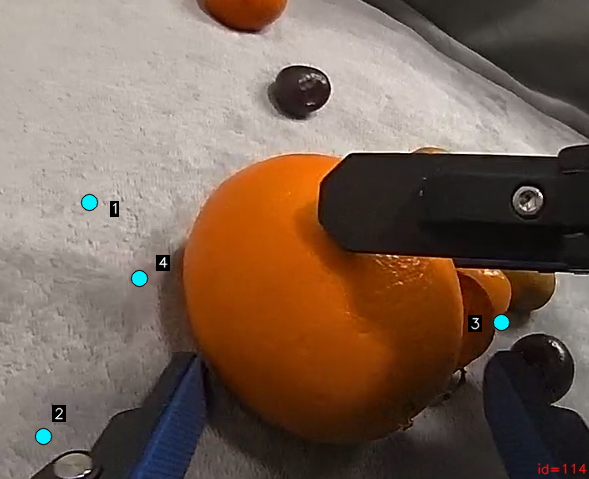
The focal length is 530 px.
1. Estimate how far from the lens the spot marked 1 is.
146 mm
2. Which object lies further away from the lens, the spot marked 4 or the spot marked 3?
the spot marked 3
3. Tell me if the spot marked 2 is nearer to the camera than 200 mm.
yes
